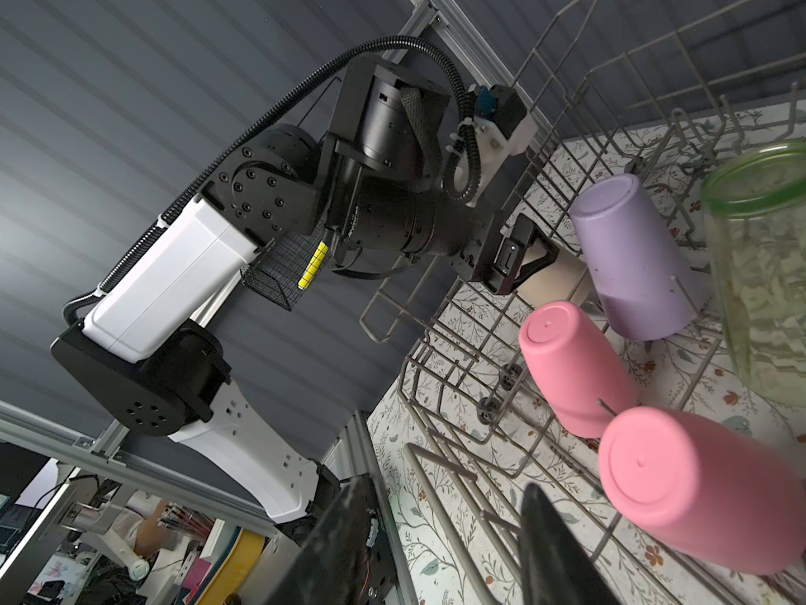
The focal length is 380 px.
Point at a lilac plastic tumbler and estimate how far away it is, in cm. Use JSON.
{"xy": [641, 274], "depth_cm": 31.2}
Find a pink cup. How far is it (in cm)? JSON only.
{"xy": [701, 486], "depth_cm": 18.1}
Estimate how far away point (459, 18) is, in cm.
74.1
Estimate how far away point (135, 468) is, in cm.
70.5
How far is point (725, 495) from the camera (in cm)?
18.4
